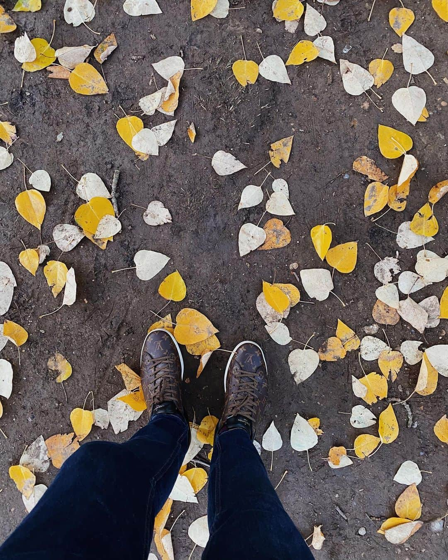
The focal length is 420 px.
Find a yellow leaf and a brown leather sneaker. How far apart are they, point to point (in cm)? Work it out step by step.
Yellow leaf: pixel (192, 327), depth ≈ 97.8 cm
Brown leather sneaker: pixel (245, 388), depth ≈ 95.3 cm
Difference in the image plane ≈ 18.2 cm
Depth difference = 97.8 − 95.3 = 2.5 cm
Total distance = √(difference in the image plane² + depth difference²) = √(18.2² + 2.5²) = 18.4 cm
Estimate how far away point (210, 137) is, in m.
0.971
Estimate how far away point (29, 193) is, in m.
0.983
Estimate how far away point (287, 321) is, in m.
0.970
